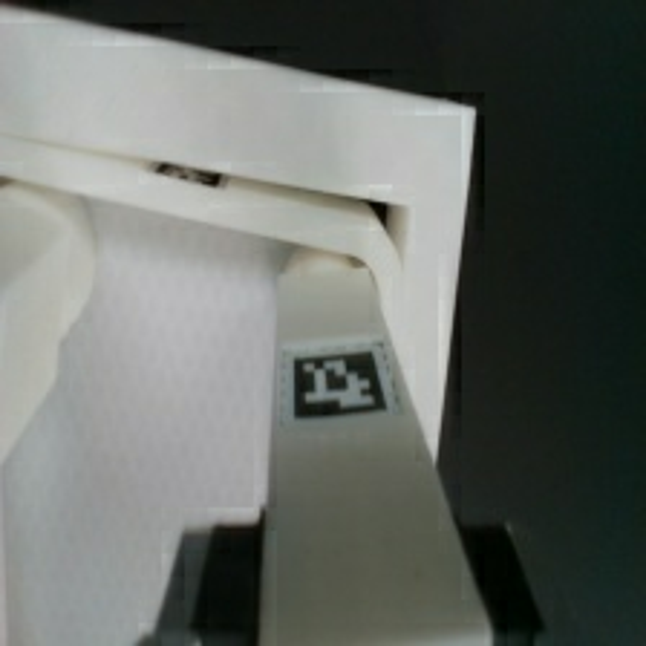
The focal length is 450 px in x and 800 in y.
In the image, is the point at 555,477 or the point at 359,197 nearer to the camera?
the point at 359,197

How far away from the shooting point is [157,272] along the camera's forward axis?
18.0 cm

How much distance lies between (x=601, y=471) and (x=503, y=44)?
12.6 cm

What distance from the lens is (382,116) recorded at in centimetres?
15.3

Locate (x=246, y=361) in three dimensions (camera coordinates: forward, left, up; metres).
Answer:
(0.190, 0.034, -0.010)

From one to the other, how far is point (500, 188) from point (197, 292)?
0.13m

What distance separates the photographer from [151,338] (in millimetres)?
184

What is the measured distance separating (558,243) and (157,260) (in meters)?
0.17

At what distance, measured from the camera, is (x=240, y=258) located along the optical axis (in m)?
0.18

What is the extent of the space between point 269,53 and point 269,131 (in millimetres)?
29

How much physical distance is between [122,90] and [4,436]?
65mm

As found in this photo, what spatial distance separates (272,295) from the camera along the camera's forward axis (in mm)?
187

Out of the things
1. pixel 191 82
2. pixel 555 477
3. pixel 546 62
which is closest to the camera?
pixel 191 82

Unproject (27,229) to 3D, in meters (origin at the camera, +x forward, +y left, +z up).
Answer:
(0.135, 0.089, 0.015)

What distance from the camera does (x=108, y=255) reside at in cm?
17.6

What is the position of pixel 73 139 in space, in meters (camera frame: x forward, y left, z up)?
(0.144, 0.080, 0.031)

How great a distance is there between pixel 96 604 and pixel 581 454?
0.23 metres

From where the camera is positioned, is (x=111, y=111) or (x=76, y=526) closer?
(x=111, y=111)

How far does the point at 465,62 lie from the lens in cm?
17.9

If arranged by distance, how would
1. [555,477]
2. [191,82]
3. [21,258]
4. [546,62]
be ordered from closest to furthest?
[21,258], [191,82], [546,62], [555,477]

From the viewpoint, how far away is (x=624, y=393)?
21.3 cm

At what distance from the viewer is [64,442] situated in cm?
18.8

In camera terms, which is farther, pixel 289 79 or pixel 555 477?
pixel 555 477
